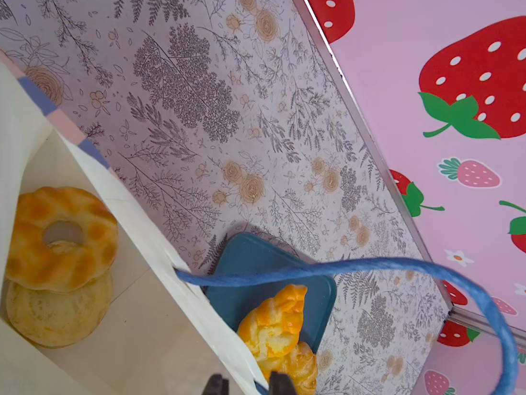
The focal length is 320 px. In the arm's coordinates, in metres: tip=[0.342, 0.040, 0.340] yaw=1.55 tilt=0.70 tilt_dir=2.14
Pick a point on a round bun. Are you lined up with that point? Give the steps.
Round bun: pixel (39, 268)
Spot straight below the gripper: (94, 232)
Gap right in the image: about -0.047 m
Gap up in the image: about -0.022 m
Image right, in the arm's axes = (cos(yaw), sin(yaw)) = (cos(1.55), sin(1.55)) = (0.021, 1.000)
Image up, in the arm's axes = (-sin(yaw), cos(yaw)) = (-1.000, 0.021)
Move = gap right * image right + gap up * image up = -0.047 * (0.021, 1.000) + (-0.022) * (-1.000, 0.021) = (0.021, -0.047) m
New position = tip + move = (0.342, 0.040) + (0.021, -0.047) = (0.363, -0.007) m
Distance to move = sqrt(0.021^2 + (-0.047)^2) = 0.051 m
Lined up (within 0.02 m)? 0.051 >= 0.02, so no
